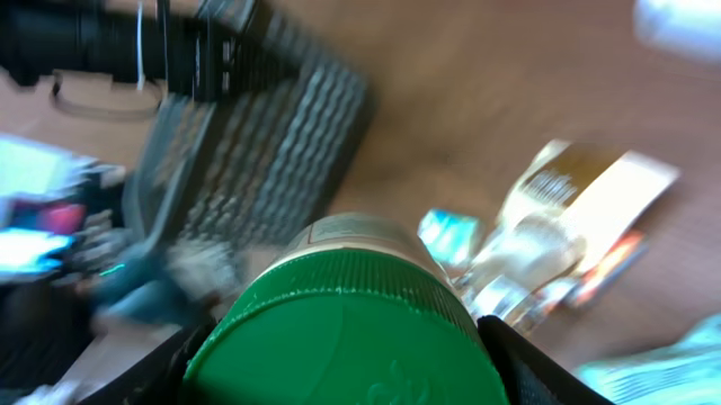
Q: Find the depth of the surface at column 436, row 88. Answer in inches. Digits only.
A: 22.5
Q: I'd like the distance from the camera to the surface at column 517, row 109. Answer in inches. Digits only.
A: 18.2
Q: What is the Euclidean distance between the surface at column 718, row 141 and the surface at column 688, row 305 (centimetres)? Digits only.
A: 14.5
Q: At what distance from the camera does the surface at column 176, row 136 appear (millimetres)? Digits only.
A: 697
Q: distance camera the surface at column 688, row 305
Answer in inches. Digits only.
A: 11.9
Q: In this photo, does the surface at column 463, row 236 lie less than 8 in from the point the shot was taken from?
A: no
